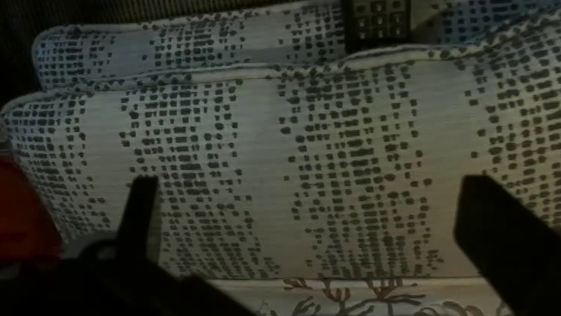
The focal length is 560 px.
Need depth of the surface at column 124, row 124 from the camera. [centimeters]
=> 39.1 centimeters
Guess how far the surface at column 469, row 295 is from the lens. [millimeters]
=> 439 millimeters
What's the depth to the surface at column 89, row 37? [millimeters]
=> 473 millimeters
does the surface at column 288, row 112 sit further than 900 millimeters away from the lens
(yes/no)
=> no
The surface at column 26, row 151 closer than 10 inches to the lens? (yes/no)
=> no
